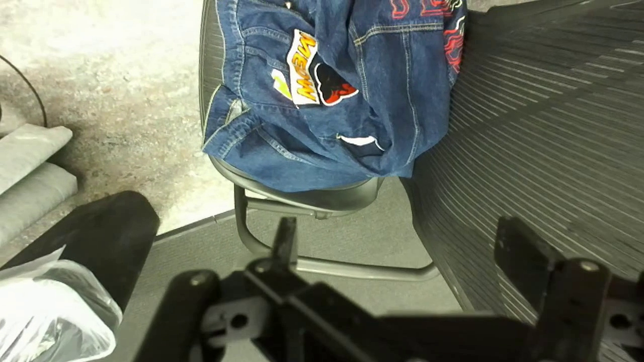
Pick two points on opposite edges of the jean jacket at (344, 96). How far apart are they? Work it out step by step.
True size ~ 48.5 cm
Edges: (199, 96), (451, 96)
Size in the image = 451 - 199 = 252 px
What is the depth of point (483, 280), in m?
0.55
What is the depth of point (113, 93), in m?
1.18
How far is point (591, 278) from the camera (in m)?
0.11
